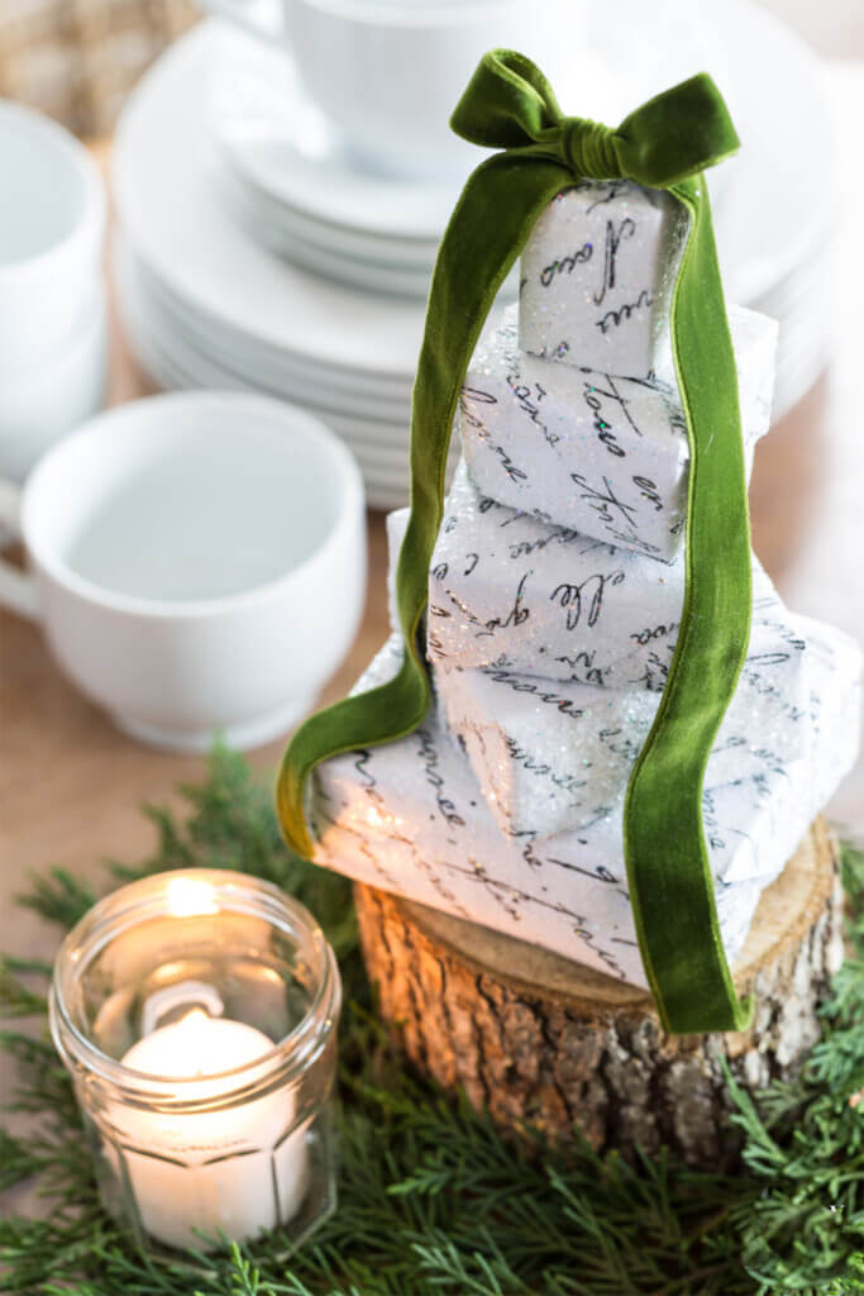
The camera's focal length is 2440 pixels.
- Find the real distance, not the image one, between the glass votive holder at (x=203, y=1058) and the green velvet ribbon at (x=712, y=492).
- 212 millimeters
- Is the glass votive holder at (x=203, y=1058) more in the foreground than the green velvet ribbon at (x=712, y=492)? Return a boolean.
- False
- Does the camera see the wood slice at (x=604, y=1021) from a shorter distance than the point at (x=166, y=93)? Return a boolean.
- True
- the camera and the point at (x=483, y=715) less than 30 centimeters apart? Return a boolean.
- False
